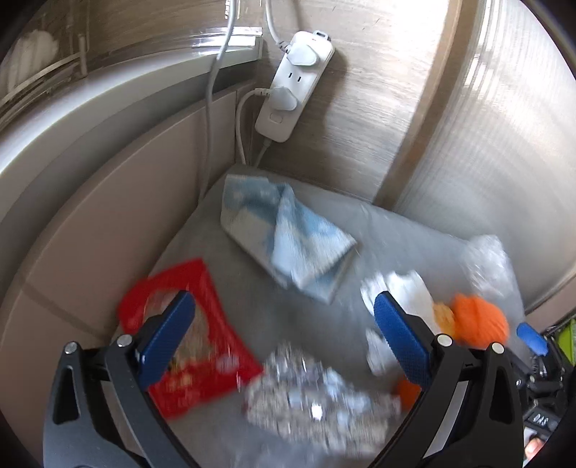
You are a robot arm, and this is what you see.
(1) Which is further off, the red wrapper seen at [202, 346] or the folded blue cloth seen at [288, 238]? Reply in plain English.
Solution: I'd go with the folded blue cloth.
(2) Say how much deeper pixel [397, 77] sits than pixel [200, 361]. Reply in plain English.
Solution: 2.8 inches.
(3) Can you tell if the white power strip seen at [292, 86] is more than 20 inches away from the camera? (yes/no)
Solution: no
